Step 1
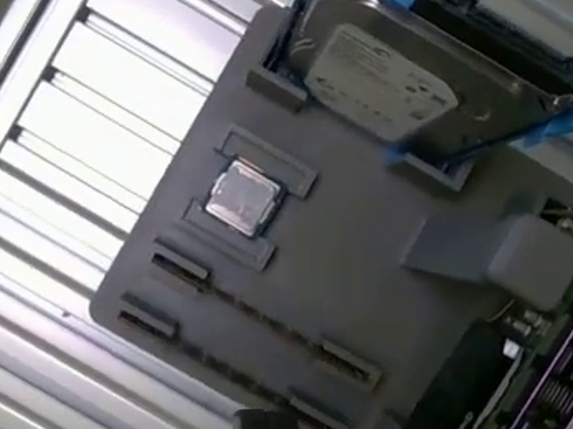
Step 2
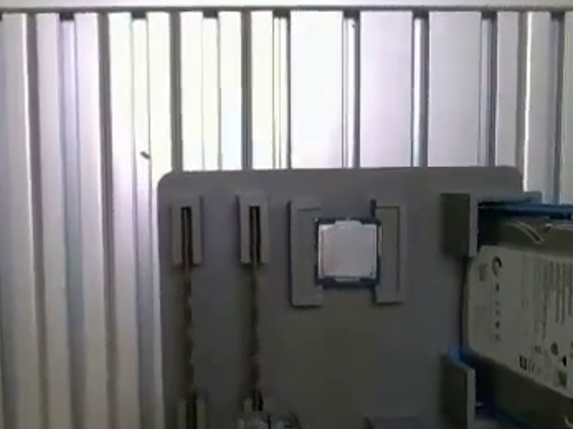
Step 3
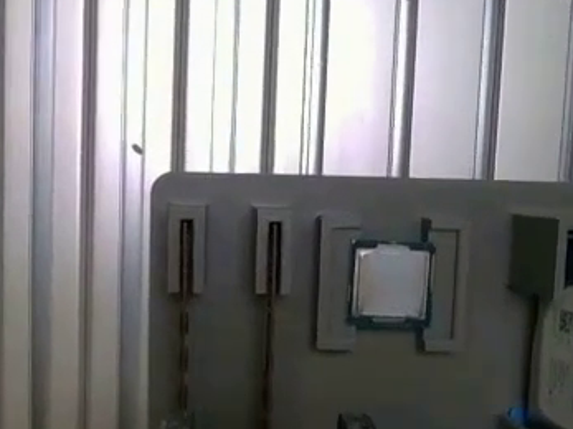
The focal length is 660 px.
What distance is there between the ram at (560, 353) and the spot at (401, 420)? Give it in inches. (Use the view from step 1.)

3.9 in

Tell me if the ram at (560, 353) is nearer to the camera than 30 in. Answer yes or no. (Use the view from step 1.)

yes

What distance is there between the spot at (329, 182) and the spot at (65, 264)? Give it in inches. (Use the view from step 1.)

6.3 in

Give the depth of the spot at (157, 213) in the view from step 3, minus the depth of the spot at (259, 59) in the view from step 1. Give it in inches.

-2.2 in

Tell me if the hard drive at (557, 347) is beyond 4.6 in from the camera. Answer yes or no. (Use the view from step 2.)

yes

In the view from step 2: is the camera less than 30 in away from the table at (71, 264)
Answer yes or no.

yes

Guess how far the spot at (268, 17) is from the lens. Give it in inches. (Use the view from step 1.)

14.9 in

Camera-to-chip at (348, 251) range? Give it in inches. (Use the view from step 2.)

14.3 in

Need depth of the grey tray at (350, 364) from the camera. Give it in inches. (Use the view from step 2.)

14.8 in

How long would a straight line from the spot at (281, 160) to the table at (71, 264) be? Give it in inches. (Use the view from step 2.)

5.2 in

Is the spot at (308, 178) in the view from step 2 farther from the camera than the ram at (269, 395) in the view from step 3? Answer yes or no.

yes

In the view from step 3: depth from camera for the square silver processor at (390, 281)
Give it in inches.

11.1 in

